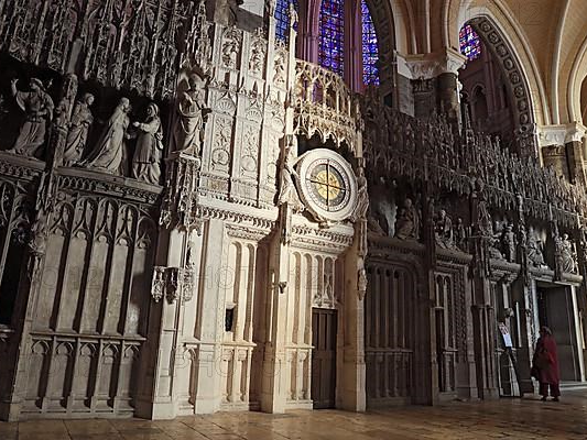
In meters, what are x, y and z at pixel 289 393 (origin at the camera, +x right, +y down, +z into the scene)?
(-0.10, 3.70, 9.60)

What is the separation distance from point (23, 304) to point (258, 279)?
176 inches

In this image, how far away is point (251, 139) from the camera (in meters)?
10.1

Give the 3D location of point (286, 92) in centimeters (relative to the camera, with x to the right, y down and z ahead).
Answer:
(-16, -304, 1076)

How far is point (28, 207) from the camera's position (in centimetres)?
752

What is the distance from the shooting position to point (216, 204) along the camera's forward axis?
30.2ft

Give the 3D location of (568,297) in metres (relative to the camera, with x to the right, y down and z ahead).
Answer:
(10.60, 2.99, 17.71)

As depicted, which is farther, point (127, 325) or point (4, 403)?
point (127, 325)

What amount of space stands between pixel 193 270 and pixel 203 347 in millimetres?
1468

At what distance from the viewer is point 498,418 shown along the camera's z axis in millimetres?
8785

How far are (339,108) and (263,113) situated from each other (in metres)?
2.33

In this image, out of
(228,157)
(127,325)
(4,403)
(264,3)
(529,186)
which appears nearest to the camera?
(4,403)

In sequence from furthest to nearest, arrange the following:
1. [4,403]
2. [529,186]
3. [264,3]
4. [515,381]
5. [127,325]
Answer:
[529,186], [515,381], [264,3], [127,325], [4,403]

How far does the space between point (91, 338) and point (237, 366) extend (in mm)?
2898

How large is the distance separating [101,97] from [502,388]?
13.8 m

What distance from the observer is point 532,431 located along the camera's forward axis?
7.32m

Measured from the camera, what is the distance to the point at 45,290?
749 cm

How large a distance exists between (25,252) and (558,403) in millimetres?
13027

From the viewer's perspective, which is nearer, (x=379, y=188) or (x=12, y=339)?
(x=12, y=339)

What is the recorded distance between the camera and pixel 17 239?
7.40 m

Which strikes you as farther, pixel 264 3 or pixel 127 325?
pixel 264 3

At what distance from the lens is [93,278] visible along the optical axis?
26.0 feet

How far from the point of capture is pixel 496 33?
20.7 m
